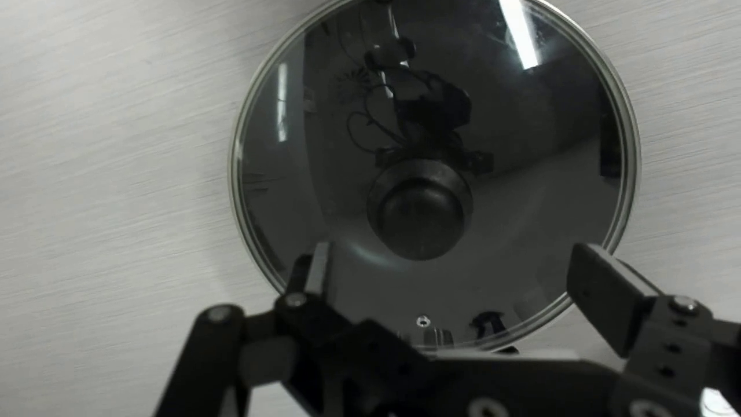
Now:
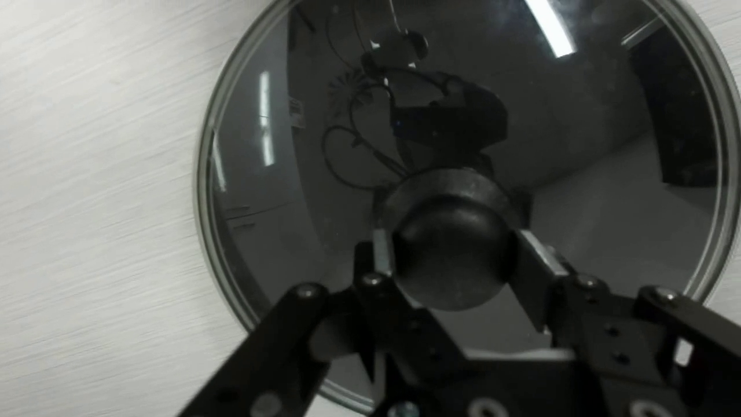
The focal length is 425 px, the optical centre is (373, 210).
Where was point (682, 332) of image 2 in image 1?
on the gripper
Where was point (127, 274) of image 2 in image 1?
[148, 227]
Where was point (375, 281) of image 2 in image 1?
on the gripper
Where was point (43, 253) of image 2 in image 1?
[74, 205]
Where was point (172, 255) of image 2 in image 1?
[189, 212]
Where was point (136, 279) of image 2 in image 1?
[155, 231]
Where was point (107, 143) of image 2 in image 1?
[137, 113]
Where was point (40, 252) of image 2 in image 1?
[71, 204]
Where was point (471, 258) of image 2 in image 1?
[431, 222]
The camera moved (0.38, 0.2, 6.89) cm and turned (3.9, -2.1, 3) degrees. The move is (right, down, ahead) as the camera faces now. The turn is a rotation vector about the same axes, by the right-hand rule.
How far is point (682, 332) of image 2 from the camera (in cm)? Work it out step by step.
Same point in image 1: it moves with the camera, so can't triangulate
Estimated depth: about 10.8 cm
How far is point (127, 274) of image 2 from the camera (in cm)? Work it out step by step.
Same point in image 1: (148, 227)
Lens distortion: small
Corrected for the turn = (148, 227) rotated by (-3.9, 2.1, -3) degrees = (168, 267)
Shift in x = 168 - 127 = 41 px
Pixels from centre = 168 - 373 = -205 px
Depth = (focal length * move right - pixels from centre * move ahead) / shift = (425 * 0.38 - (-205) * 6.89) / 41 = (161.5 - (-1412.45)) / 41 = 1573.95 / 41 = 38.4 cm
